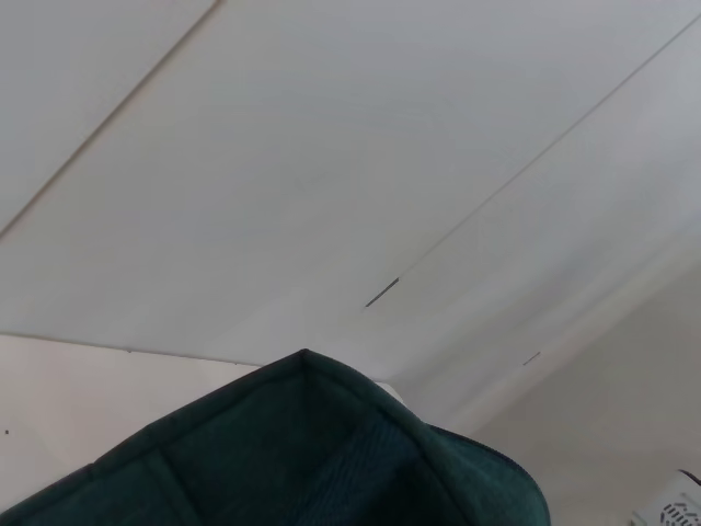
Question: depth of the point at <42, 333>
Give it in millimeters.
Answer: 417

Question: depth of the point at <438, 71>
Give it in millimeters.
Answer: 430

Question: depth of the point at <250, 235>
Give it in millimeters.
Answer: 456

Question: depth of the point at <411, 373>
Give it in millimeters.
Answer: 936

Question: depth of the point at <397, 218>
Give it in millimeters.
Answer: 554

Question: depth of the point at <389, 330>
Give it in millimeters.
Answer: 755

